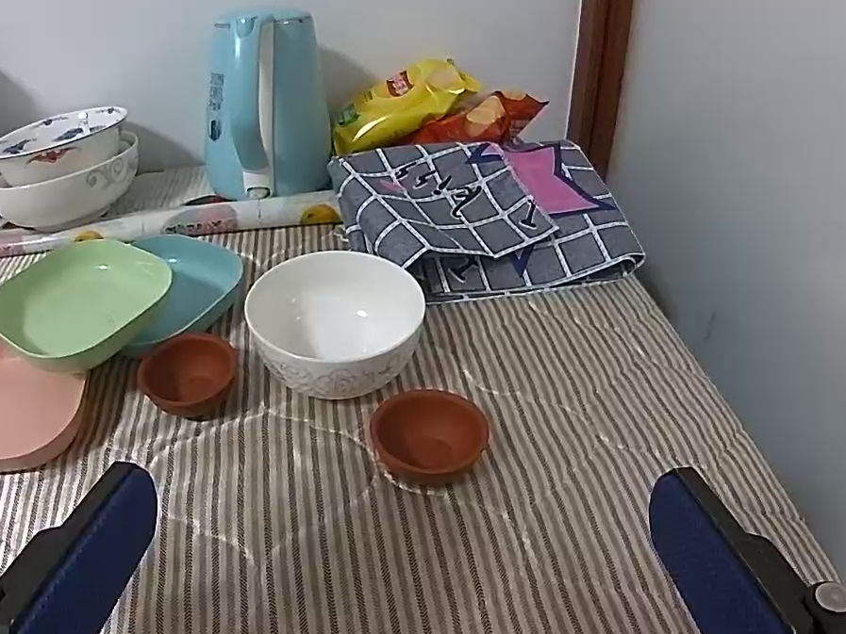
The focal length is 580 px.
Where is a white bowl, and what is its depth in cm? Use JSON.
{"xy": [337, 321], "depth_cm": 43.4}
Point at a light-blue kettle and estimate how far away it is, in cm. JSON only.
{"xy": [269, 109], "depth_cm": 54.5}
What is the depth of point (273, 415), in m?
0.38
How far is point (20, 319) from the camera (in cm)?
39.3
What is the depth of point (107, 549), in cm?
8.4
